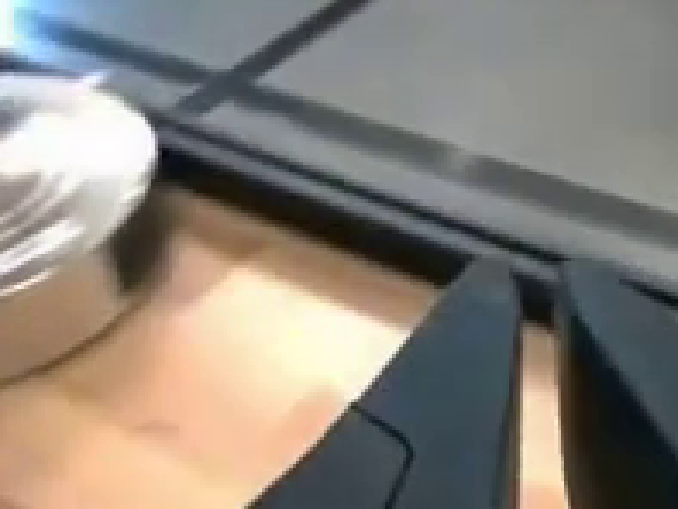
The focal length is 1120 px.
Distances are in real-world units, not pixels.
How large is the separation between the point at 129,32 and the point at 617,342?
2315 mm

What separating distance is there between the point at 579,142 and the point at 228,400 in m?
1.640

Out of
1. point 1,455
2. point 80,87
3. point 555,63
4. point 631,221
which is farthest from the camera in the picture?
point 555,63

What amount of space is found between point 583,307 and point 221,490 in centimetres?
23.1

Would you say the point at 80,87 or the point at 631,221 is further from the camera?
the point at 631,221

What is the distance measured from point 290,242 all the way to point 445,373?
0.311 meters

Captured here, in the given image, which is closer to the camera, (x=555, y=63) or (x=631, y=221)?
(x=631, y=221)

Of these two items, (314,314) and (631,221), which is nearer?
(314,314)

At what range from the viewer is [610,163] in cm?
183.5

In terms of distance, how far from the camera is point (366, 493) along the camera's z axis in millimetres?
65

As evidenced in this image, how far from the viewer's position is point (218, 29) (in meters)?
2.298

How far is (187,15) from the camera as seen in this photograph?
2347mm

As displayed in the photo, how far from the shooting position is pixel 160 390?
341mm

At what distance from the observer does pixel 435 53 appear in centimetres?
216.5

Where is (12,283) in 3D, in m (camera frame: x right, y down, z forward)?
(-0.093, 0.007, 0.335)

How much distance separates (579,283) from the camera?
3.89 inches

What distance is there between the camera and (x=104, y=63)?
221.0cm

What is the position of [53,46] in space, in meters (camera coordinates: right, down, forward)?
(-0.571, -0.423, 2.290)

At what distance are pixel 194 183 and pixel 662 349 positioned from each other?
33.7cm

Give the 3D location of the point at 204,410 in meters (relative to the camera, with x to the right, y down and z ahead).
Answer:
(-0.037, 0.044, 0.334)

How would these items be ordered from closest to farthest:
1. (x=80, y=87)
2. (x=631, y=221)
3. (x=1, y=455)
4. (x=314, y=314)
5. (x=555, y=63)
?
1. (x=1, y=455)
2. (x=314, y=314)
3. (x=80, y=87)
4. (x=631, y=221)
5. (x=555, y=63)

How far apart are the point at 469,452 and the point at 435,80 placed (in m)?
2.049

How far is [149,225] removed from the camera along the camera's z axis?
14.41 inches
